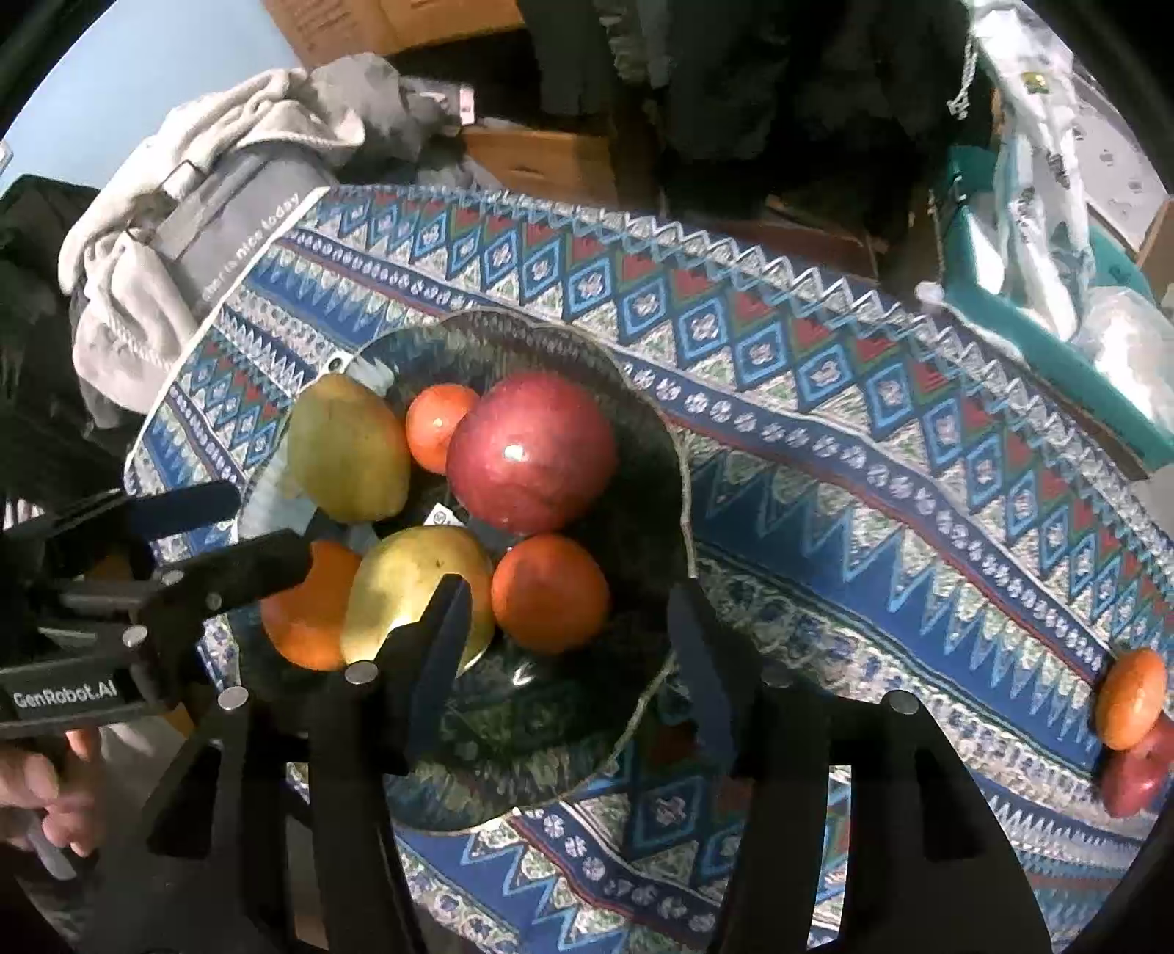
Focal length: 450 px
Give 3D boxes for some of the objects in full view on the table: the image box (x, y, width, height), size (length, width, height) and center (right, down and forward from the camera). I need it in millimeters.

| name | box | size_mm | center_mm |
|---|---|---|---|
| red apple | [447, 371, 170, 164] | [64, 50, 51] | [-18, -3, 181] |

